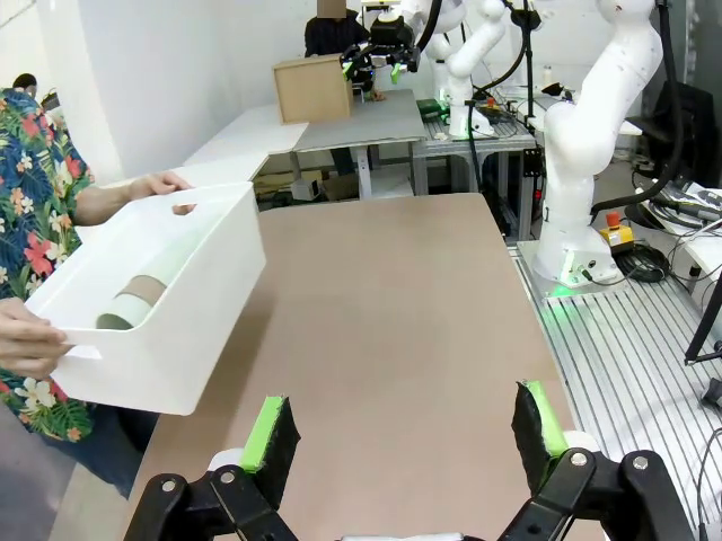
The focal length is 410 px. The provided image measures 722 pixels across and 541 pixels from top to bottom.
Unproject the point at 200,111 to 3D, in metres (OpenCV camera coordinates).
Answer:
(-1.135, -1.167, 2.528)

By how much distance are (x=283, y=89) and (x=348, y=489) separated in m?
2.19

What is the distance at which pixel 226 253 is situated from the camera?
1.730 feet

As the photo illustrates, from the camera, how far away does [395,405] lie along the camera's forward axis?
54.3 cm

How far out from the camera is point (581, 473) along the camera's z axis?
80 millimetres

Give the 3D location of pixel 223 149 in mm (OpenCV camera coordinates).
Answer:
(-760, -705, 2067)

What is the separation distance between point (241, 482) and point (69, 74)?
6.989 feet

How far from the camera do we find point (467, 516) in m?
0.40

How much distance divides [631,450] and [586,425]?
9.8cm

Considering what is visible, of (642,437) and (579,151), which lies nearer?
(642,437)

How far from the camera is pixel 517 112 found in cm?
216.1

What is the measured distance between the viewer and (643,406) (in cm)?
60.5

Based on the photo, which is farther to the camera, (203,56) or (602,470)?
(203,56)

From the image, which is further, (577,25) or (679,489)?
(577,25)

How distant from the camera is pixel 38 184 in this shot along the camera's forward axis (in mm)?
522

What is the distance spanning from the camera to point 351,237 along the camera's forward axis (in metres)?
0.92

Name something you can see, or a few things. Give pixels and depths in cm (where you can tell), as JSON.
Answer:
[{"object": "basket", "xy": [193, 327], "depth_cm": 43.9}, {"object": "cups", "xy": [144, 291]}]

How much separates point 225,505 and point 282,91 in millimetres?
2371
